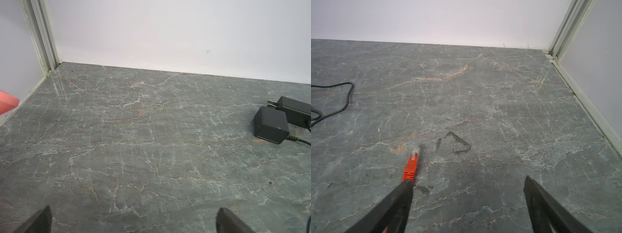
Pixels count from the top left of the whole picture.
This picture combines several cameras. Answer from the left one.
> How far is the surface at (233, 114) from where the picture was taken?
about 328 mm
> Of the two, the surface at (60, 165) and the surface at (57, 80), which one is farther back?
the surface at (57, 80)
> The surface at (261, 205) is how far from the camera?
about 209 mm
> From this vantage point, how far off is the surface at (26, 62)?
about 339 mm
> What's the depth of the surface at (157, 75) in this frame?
about 401 mm
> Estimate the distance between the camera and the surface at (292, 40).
about 416 mm
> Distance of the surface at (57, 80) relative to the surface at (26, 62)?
about 83 mm
